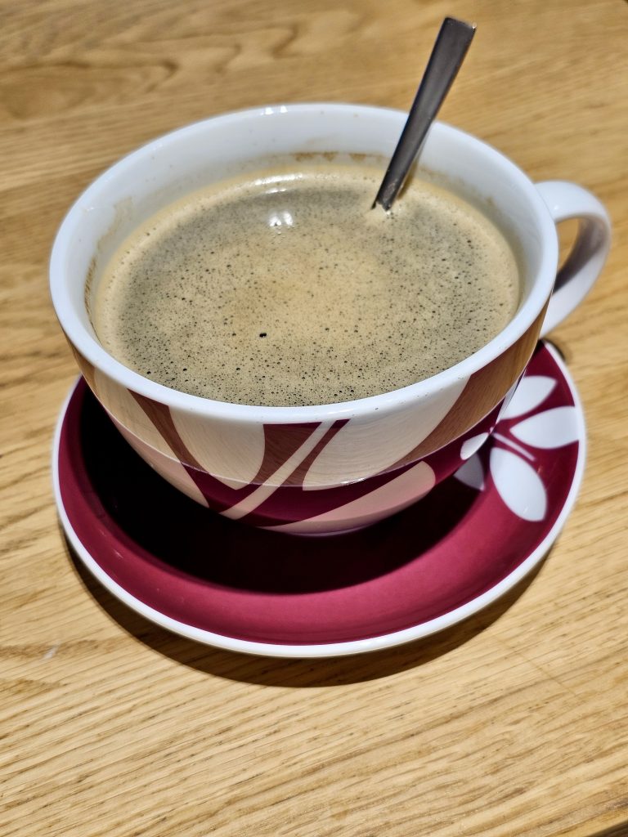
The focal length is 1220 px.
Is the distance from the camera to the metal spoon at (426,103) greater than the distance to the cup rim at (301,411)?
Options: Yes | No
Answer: Yes
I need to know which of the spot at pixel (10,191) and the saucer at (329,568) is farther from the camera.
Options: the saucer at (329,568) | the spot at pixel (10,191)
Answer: the spot at pixel (10,191)
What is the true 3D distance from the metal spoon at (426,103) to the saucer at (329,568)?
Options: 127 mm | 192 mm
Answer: 127 mm
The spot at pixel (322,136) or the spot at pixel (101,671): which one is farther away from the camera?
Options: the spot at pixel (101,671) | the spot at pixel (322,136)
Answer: the spot at pixel (322,136)
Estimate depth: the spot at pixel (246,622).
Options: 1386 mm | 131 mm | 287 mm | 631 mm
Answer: 287 mm
